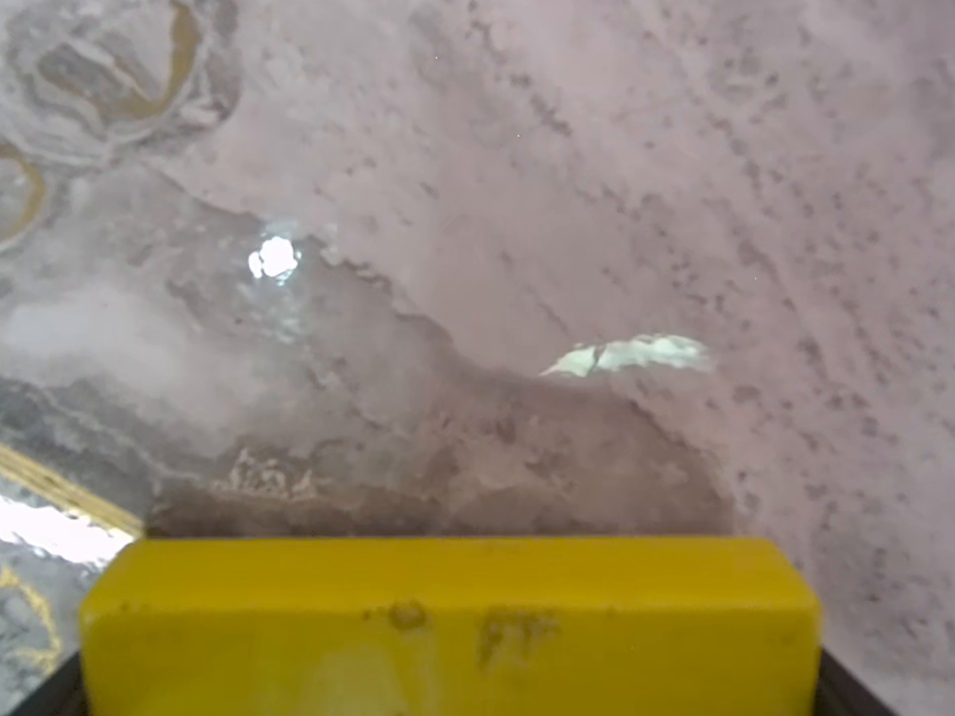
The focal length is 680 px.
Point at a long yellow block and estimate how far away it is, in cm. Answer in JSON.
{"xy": [303, 676], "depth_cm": 8.1}
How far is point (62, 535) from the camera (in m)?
0.096
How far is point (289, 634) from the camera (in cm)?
8.1
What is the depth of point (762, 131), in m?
0.090
